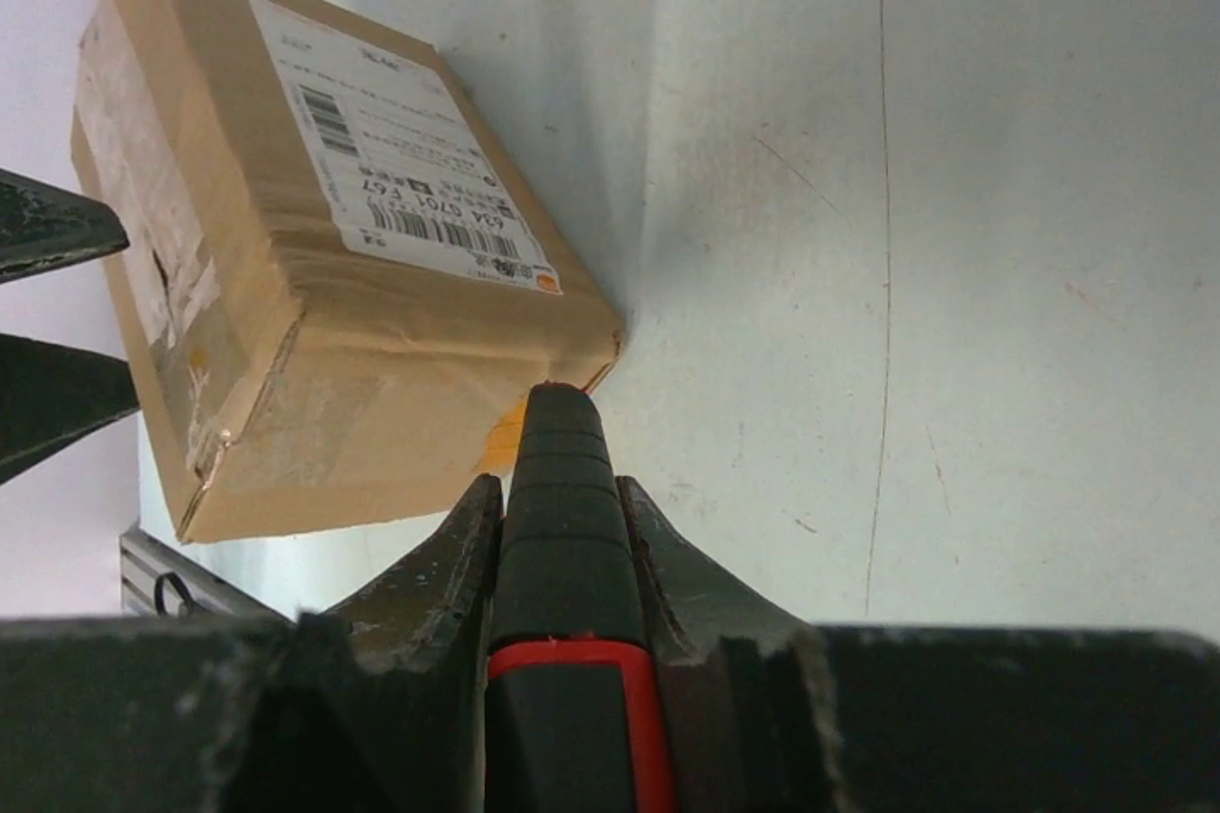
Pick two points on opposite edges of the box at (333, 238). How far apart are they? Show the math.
Actual size ≈ 14.6 cm
Edges: (113, 298), (527, 186)
Size in the image = sqrt((527 - 113)^2 + (298 - 186)^2) = 429 px
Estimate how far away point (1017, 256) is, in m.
0.161
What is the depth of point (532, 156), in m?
0.273
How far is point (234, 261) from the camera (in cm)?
18.1
